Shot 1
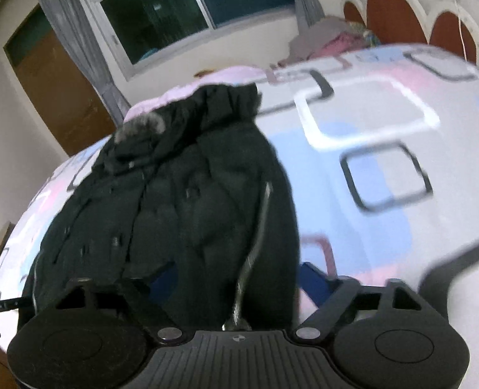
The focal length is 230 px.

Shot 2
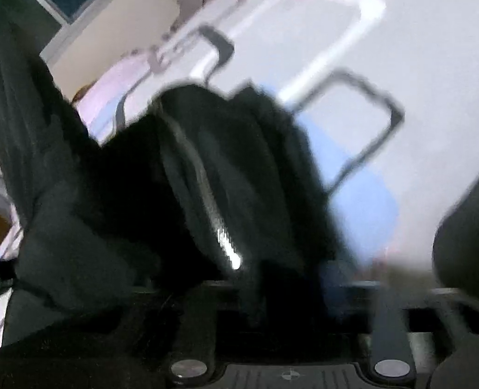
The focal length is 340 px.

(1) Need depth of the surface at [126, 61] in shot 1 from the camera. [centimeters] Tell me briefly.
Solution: 169.1 centimetres, roughly.
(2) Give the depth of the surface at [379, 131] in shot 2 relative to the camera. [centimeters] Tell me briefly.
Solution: Roughly 24.9 centimetres from the viewpoint.
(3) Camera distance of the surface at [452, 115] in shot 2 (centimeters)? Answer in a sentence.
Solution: I'd estimate 21.4 centimetres.
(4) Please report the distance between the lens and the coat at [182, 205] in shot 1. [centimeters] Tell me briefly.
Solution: Roughly 28.0 centimetres from the viewpoint.
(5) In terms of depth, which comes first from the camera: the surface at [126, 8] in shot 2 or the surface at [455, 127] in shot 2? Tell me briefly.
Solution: Going with the surface at [455, 127] in shot 2.
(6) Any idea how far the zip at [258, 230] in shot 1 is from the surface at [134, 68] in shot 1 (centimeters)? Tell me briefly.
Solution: About 214.0 centimetres.
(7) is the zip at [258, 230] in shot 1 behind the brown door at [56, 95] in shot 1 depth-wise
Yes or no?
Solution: no
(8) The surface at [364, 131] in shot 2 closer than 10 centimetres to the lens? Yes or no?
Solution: no
